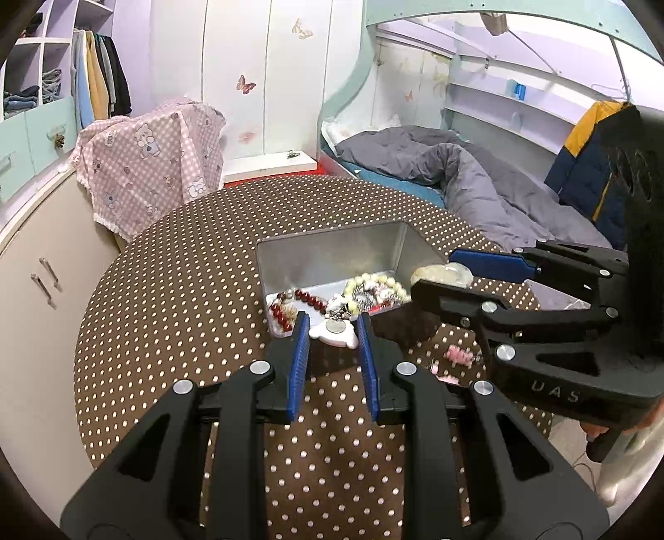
Say how far the small white charm near (334, 332) is from the dotted table near (174, 291). 201 mm
Which one is closer to the lens, the dotted table near (174, 291) or the spot at pixel (233, 120), in this image? the dotted table near (174, 291)
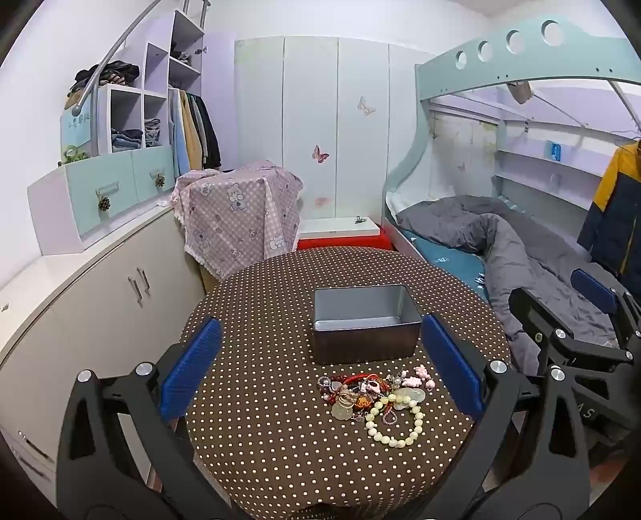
Say how far the grey duvet near (521, 248) is from the brown dotted cloth near (280, 440). 1109 mm
Which one is closer to the lens, the spot at pixel (508, 313) or the spot at pixel (247, 166), in this image? the spot at pixel (508, 313)
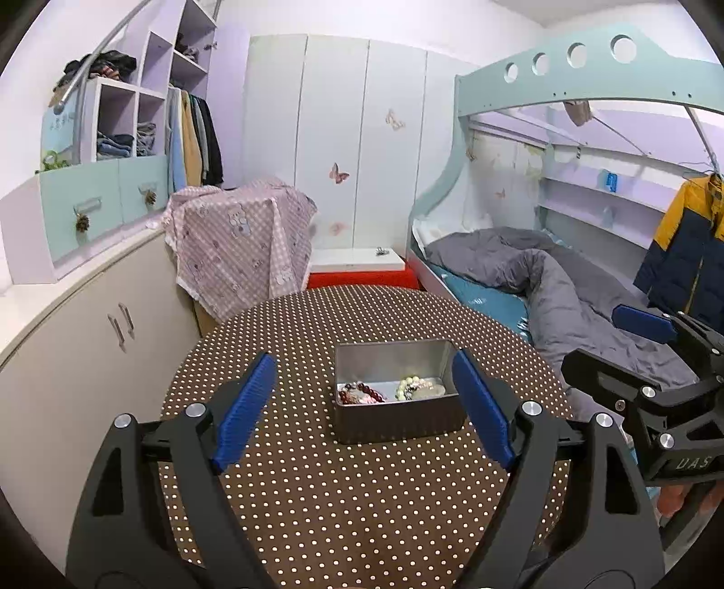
Say how far the metal tin near (398, 419) is from the dotted tabletop near (317, 499). 110 mm
Which one is closer to the lens, the dotted tabletop near (317, 499) or the metal tin near (398, 419), in this image? the dotted tabletop
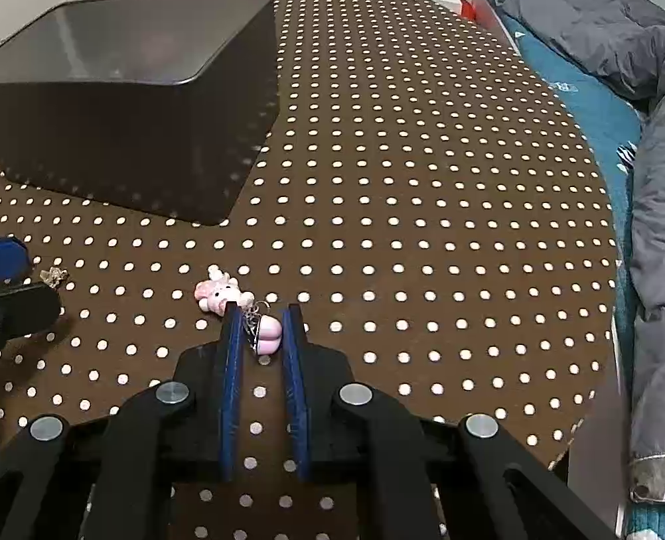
Say how far the spot at pixel (411, 234) is from the spot at pixel (129, 189). 118 mm
Which one is closer to the lens, the spot at pixel (305, 403) or the spot at pixel (411, 234), in this image? the spot at pixel (305, 403)
